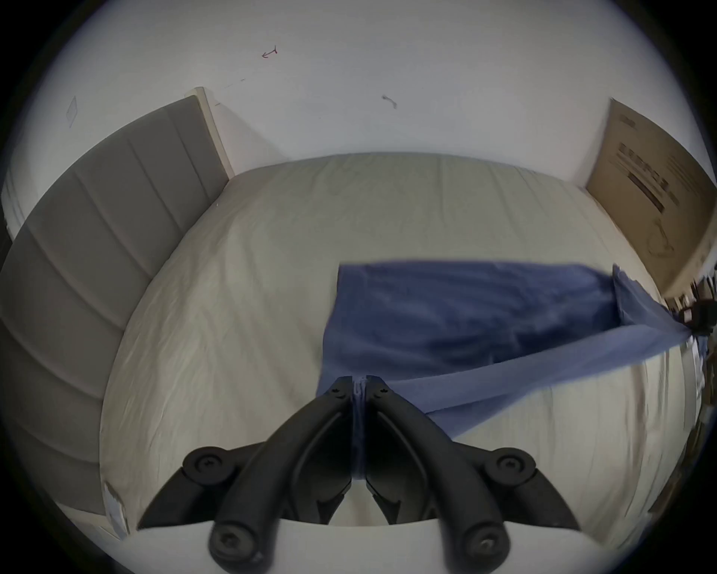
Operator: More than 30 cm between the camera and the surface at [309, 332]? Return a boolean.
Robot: false
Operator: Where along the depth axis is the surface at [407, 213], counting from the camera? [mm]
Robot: 354
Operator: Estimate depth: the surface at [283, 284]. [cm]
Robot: 27.7
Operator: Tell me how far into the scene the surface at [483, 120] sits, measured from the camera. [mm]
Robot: 450
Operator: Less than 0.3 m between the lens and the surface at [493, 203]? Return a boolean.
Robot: false
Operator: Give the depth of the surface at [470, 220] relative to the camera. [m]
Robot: 0.334
